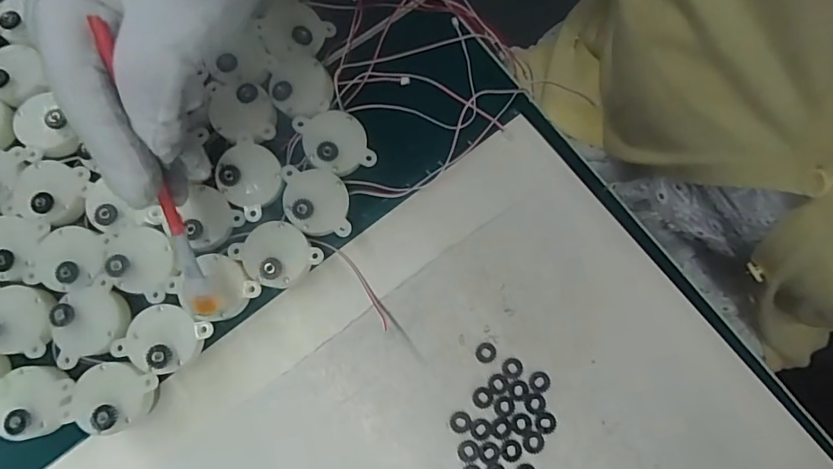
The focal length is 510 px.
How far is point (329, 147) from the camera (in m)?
0.257
